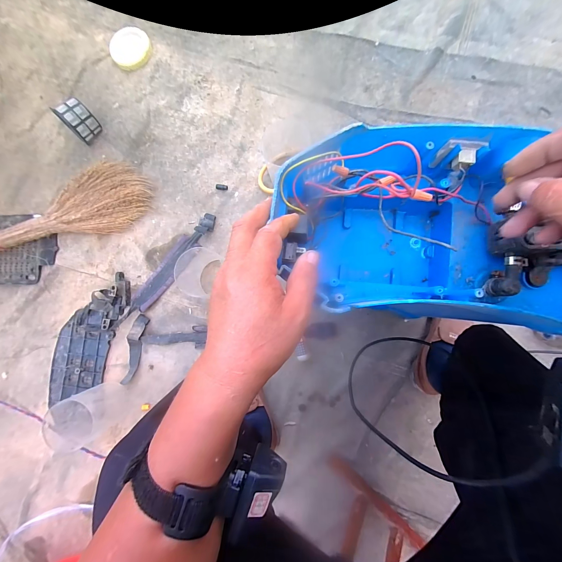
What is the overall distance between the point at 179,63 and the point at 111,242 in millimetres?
592

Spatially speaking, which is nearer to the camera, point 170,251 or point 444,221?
point 444,221

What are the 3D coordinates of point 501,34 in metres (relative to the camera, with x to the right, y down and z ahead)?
(0.606, -0.677, 0.700)

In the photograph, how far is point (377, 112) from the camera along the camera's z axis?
715 mm

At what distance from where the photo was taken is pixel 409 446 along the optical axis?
0.627 metres

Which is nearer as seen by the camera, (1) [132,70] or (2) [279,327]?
(2) [279,327]

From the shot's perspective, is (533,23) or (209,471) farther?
(533,23)

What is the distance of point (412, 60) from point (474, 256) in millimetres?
737

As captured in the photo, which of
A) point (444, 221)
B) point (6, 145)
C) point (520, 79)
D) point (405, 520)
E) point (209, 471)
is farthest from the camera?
point (6, 145)

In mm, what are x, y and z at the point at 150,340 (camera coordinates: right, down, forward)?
(-373, 171, 728)

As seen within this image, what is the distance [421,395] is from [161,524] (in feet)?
2.121

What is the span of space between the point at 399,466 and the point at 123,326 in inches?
32.67

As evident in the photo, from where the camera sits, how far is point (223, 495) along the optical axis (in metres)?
0.205

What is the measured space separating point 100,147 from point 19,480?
1043mm

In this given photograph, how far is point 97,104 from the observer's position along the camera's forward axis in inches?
31.78

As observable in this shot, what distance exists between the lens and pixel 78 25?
815mm

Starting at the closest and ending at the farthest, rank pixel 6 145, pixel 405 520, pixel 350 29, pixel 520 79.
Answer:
pixel 405 520 < pixel 520 79 < pixel 350 29 < pixel 6 145

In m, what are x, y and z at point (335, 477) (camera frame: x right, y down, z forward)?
(0.134, 0.484, 0.629)

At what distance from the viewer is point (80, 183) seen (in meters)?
0.743

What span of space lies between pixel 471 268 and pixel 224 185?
2.125 feet

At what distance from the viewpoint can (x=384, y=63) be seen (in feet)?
2.384

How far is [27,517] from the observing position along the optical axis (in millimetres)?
732

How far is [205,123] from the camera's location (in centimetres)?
77.0
